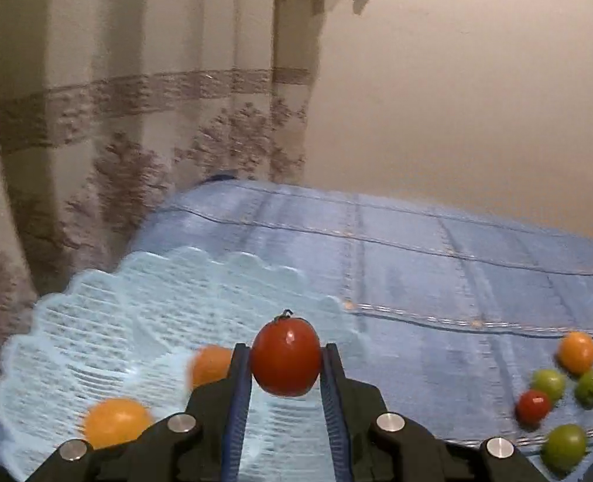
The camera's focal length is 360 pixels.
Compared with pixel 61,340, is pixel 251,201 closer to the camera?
no

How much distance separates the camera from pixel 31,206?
10.5 inches or so.

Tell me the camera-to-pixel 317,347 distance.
About 4.5 inches.

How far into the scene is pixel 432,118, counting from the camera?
That's 41.6 inches.

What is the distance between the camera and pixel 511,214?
About 44.0 inches.

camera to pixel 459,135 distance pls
Looks like 41.7 inches.

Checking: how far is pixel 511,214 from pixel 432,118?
Close to 17.4 inches.

